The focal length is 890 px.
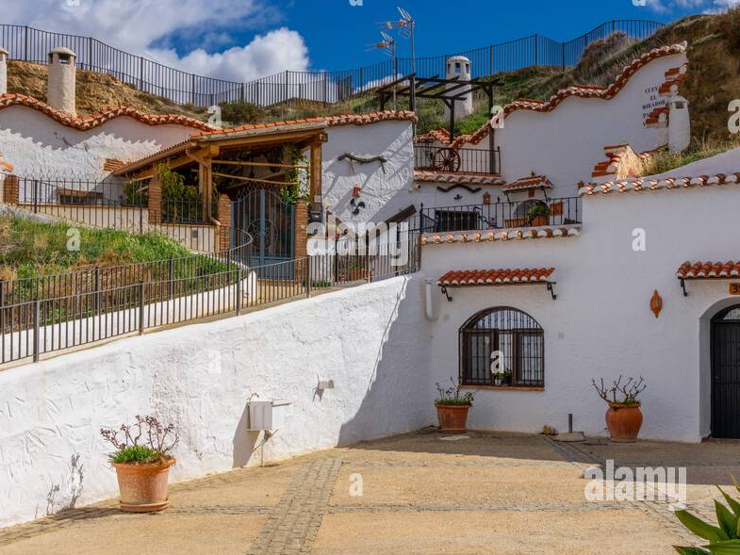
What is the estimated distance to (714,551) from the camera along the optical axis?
5.29 metres

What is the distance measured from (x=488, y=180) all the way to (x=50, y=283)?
1583 centimetres

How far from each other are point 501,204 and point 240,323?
11.5 m

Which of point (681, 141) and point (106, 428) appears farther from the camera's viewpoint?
point (681, 141)

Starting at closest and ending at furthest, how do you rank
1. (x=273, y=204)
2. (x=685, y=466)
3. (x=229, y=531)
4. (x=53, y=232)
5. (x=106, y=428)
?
1. (x=229, y=531)
2. (x=106, y=428)
3. (x=685, y=466)
4. (x=53, y=232)
5. (x=273, y=204)

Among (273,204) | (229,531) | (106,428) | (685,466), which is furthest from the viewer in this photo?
(273,204)

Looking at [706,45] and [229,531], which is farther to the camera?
[706,45]

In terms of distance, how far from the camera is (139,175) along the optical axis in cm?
2406

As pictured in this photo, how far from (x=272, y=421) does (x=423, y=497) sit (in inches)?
130

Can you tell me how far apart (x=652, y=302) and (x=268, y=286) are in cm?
713

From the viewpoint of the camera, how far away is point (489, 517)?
1033 cm

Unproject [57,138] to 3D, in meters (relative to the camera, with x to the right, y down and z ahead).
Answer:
(-8.48, -3.75, 23.91)

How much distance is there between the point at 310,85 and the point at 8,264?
1042 inches

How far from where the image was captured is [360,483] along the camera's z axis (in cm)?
1256

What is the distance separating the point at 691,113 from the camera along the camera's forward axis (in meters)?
23.3

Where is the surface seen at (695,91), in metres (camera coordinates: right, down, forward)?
(8.60, -4.91, 23.61)

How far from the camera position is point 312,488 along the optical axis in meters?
12.2

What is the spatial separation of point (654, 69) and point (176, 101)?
69.1ft

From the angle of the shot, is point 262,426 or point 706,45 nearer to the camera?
point 262,426

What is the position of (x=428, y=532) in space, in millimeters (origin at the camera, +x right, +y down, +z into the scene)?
(633, 2774, 9605)

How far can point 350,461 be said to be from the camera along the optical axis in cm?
1452

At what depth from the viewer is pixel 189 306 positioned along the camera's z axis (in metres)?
14.2

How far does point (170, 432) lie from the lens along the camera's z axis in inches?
486
